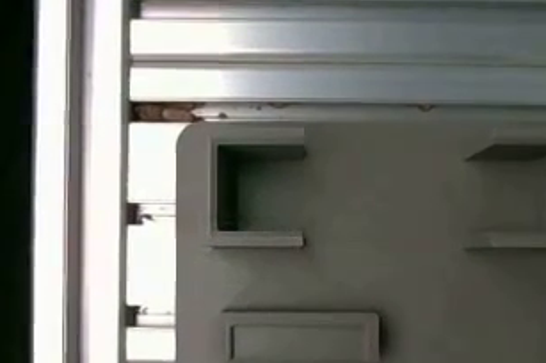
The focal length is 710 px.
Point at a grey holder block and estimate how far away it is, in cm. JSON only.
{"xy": [534, 171], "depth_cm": 26.3}
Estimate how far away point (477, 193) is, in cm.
26.4
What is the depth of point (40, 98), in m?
0.275
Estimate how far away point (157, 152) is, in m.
0.275
